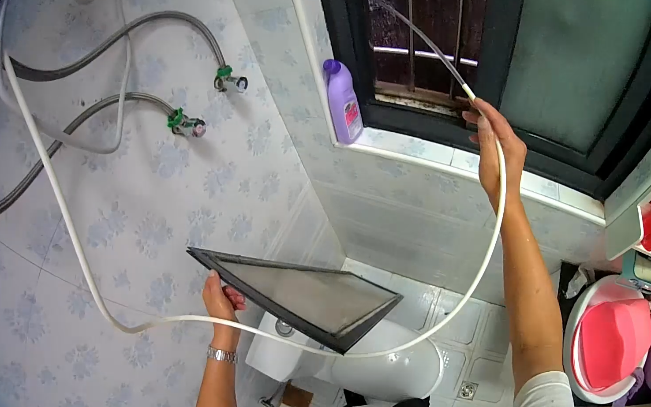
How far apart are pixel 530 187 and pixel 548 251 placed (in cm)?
26.0

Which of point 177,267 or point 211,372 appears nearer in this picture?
point 211,372

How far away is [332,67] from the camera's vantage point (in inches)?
20.59

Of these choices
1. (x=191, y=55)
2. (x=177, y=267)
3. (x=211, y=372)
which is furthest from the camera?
(x=177, y=267)

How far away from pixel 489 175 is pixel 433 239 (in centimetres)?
69.3

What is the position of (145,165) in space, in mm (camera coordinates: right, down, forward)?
(-322, -70, 401)

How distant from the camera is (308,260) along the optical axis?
45.65 inches

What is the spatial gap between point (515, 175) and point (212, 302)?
0.520 metres

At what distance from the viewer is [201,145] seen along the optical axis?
0.511 m

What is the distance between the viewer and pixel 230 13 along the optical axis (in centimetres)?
42.8

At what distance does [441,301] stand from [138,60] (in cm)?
163.4

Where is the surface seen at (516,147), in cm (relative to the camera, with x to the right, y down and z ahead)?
(24.0, -7.5, 27.9)

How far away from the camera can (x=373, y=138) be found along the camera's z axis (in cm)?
68.8

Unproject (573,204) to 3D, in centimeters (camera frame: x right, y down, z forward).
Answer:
(62.0, -0.7, 46.8)

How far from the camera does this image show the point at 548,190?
0.510 m

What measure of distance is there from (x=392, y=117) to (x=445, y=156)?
185mm

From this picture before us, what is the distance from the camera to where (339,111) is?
0.616 metres

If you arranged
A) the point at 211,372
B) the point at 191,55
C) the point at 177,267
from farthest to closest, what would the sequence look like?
the point at 177,267 > the point at 191,55 > the point at 211,372

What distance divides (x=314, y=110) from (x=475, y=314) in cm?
131.5

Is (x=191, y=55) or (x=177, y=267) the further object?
(x=177, y=267)

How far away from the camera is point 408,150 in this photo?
2.139 ft

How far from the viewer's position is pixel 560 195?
48.9 cm
